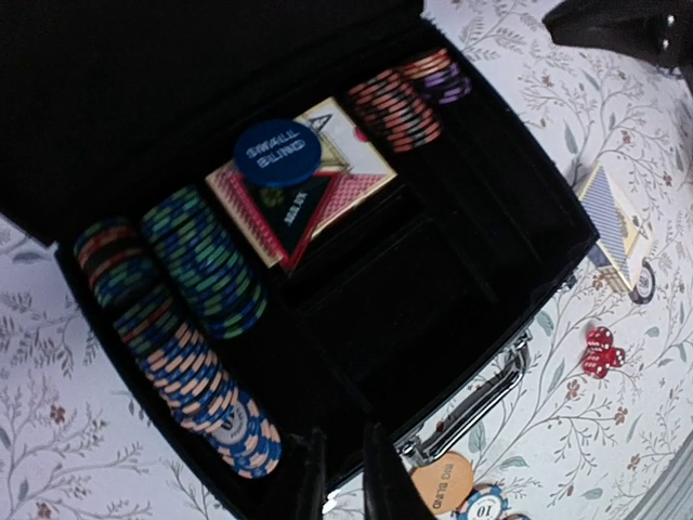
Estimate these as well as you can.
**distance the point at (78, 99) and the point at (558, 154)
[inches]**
The distance is about 13.0 inches.

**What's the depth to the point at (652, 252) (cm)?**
Roughly 26.7 centimetres.

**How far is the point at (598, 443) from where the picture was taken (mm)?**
About 231 millimetres from the camera.

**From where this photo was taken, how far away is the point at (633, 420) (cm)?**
The camera is 23.9 centimetres from the point at (633, 420).

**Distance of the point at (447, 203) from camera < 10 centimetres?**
No.

